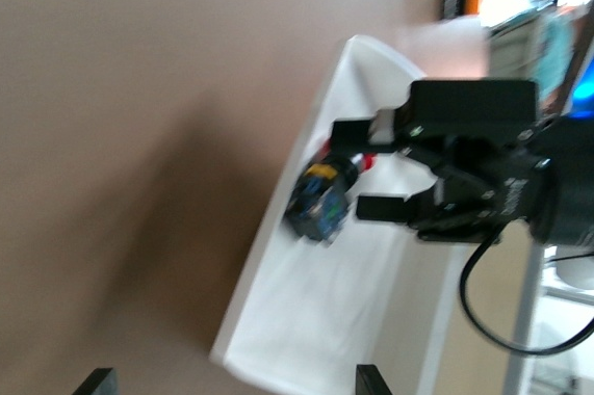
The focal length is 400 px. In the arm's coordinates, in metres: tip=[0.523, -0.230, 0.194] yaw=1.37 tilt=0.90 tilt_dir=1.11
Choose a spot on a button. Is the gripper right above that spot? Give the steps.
Button: pixel (320, 199)
Going straight down, the gripper lands at: (32, 262)
Error right in the picture ≈ 0.128 m
Error up in the picture ≈ 0.042 m
Picture right, in the arm's axes = (cos(yaw), sin(yaw)) = (cos(1.37), sin(1.37)) = (0.199, 0.980)
Picture up, in the arm's axes = (-sin(yaw), cos(yaw)) = (-0.980, 0.199)
Move = error right * picture right + error up * picture up = 0.128 * (0.199, 0.980) + 0.042 * (-0.980, 0.199) = (-0.016, 0.134) m
Target = tip + move = (0.523, -0.230) + (-0.016, 0.134) = (0.507, -0.096) m
Length of the move = sqrt((-0.016)^2 + 0.134^2) = 0.135 m
Lined up (within 0.02 m)? 0.135 >= 0.02, so no
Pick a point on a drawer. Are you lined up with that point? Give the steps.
Drawer: pixel (323, 323)
Going straight down, the gripper lands at: (32, 262)
Error right in the picture ≈ 0.162 m
Error up in the picture ≈ -0.074 m
Picture right, in the arm's axes = (cos(yaw), sin(yaw)) = (cos(1.37), sin(1.37)) = (0.199, 0.980)
Picture up, in the arm's axes = (-sin(yaw), cos(yaw)) = (-0.980, 0.199)
Move = error right * picture right + error up * picture up = 0.162 * (0.199, 0.980) + (-0.074) * (-0.980, 0.199) = (0.105, 0.144) m
Target = tip + move = (0.523, -0.230) + (0.105, 0.144) = (0.628, -0.086) m
Length of the move = sqrt(0.105^2 + 0.144^2) = 0.178 m
Lined up (within 0.02 m)? 0.178 >= 0.02, so no
